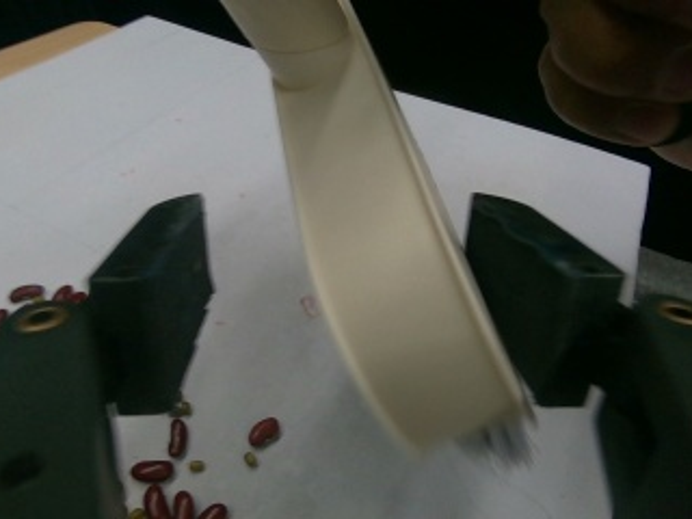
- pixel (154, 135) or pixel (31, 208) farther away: Pixel (154, 135)
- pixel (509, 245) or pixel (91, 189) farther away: Pixel (91, 189)
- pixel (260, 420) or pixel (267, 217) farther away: Pixel (267, 217)
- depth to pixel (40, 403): 5.6 centimetres
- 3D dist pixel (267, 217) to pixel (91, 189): 11.7 centimetres
